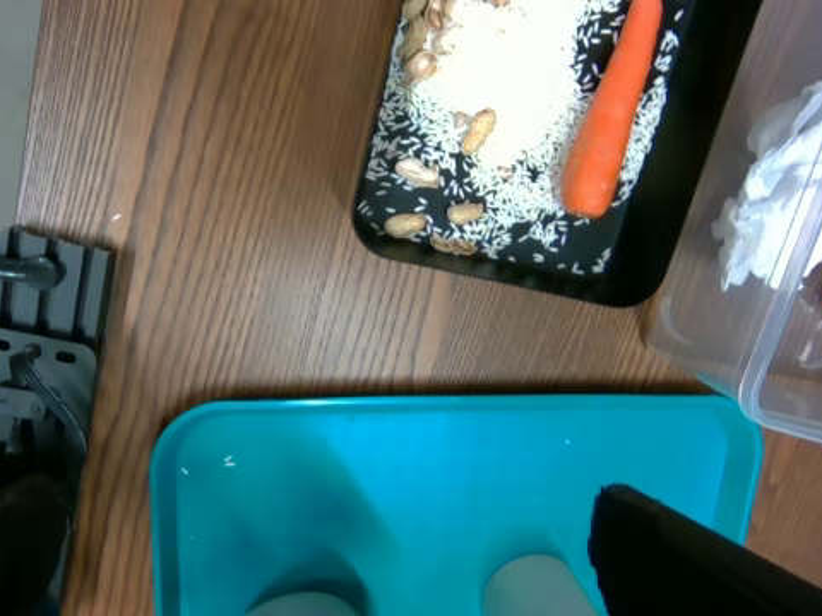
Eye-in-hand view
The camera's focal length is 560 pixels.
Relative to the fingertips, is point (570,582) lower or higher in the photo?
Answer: lower
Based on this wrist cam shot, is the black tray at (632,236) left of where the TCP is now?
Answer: no
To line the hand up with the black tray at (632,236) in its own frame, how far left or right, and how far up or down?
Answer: 7.4 inches to the right / 1.5 inches down
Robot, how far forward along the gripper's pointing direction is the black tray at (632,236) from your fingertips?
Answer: ~10.1 inches
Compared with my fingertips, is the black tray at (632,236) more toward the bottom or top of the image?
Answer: top
